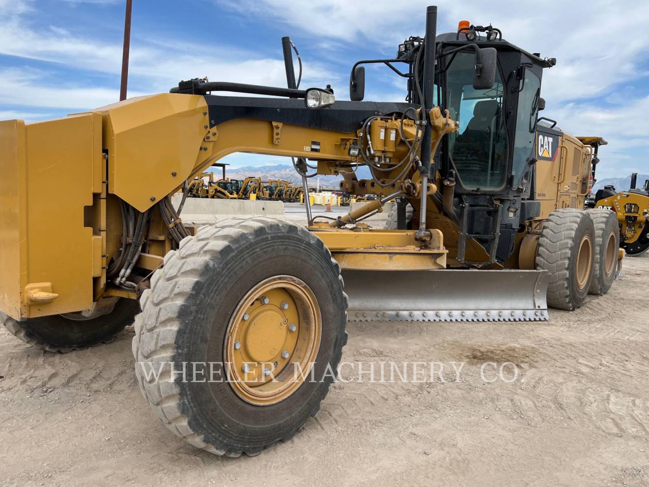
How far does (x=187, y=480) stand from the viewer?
2516 mm

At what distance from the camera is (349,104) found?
4512 mm

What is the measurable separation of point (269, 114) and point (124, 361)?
218 cm

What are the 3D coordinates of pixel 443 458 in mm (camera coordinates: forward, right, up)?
(2801, 629, -1138)

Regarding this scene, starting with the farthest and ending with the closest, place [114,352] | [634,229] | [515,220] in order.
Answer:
[634,229] → [515,220] → [114,352]

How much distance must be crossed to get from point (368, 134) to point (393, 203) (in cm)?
216

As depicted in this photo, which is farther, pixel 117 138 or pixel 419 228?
pixel 419 228

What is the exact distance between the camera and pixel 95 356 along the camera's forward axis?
406cm

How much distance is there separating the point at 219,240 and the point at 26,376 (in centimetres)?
213

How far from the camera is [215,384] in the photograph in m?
2.54

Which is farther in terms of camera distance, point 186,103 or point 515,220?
point 515,220

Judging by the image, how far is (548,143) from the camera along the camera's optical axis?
7.10 metres

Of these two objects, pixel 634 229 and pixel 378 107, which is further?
pixel 634 229

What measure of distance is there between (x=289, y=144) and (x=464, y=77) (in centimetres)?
232

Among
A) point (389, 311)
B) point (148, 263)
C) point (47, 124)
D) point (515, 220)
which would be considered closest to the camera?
point (47, 124)

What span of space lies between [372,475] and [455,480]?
41cm

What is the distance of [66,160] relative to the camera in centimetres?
286

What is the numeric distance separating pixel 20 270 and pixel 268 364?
141 cm

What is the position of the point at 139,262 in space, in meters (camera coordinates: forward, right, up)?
(3.43, -1.22, -0.12)

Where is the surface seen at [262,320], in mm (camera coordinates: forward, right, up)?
(2861, -336, -422)

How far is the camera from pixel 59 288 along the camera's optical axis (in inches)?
115

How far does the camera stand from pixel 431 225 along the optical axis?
586 centimetres

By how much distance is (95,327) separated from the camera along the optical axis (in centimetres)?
416
